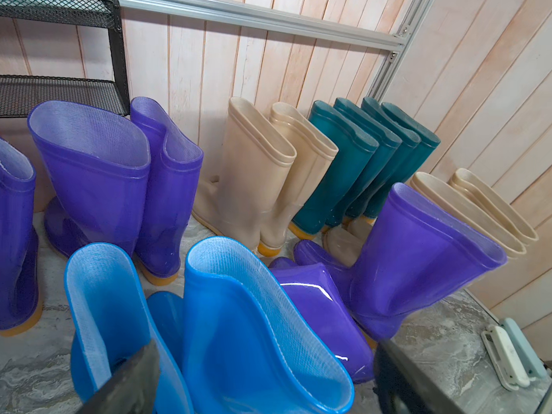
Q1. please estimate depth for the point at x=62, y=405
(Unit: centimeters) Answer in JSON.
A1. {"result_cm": 33.8}

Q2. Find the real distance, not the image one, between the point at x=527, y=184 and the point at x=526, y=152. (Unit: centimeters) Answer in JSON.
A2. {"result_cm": 6.7}

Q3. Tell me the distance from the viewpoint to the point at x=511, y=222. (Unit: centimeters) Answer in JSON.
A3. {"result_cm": 40.8}

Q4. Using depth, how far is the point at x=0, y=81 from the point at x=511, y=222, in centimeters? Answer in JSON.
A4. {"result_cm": 75.3}

